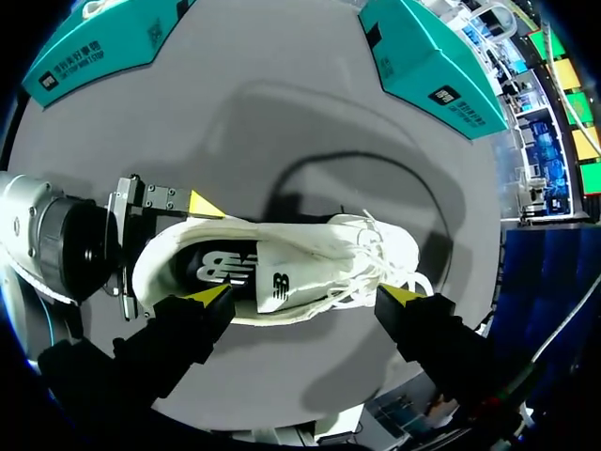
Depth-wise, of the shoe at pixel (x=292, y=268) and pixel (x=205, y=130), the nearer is the shoe at pixel (x=292, y=268).
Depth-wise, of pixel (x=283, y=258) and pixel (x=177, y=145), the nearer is pixel (x=283, y=258).
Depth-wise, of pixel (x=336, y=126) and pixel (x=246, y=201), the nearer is pixel (x=246, y=201).
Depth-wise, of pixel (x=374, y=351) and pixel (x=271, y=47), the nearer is pixel (x=271, y=47).
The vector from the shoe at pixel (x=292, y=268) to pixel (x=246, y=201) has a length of 10.7 cm.
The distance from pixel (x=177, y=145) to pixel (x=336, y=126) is 20.7 cm.
